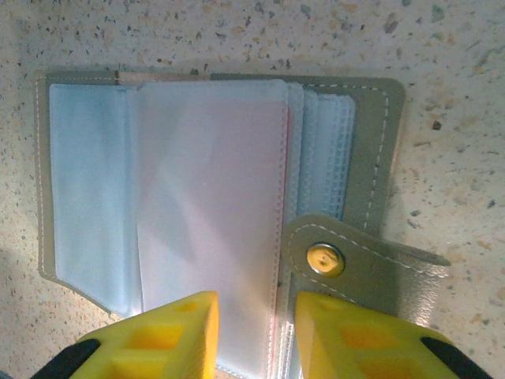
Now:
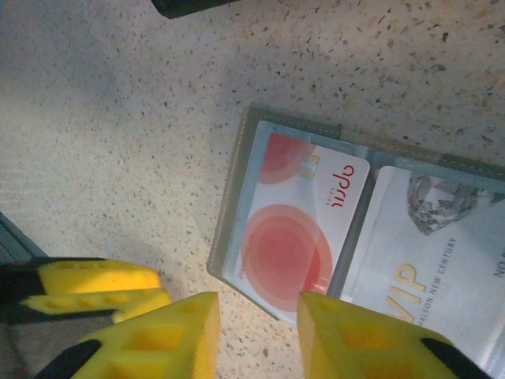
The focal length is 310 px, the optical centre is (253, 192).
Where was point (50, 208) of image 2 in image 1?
out of view
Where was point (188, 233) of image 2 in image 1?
[23, 238]
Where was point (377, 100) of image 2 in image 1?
[128, 28]
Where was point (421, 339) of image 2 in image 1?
on the gripper
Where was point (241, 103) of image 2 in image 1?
[28, 75]
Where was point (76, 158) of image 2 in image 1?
out of view
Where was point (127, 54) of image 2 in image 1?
out of view
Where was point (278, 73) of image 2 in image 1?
[47, 29]
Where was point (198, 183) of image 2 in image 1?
[17, 179]
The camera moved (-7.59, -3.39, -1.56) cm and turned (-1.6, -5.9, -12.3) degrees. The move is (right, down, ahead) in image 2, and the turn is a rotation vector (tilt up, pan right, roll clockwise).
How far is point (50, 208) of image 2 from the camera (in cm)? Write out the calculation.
Same point in image 1: out of view, so can't triangulate
Depth: about 34.6 cm
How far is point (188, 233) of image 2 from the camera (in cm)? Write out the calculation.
Same point in image 1: (23, 238)
Lens distortion: small
With the camera's turn undone = (23, 238) rotated by (1.6, 5.9, 12.3) degrees = (66, 183)
Parallax in x = 66 - 188 = -122 px
Pixels from centre = 66 - 253 = -187 px
Depth = (focal length * move right - pixels from centre * move ahead) / parallax = (310 * (-7.59) - (-187) * (-1.56)) / (-122) = (-2352.9 - 291.72) / (-122) = -2644.62 / (-122) = 21.7 cm
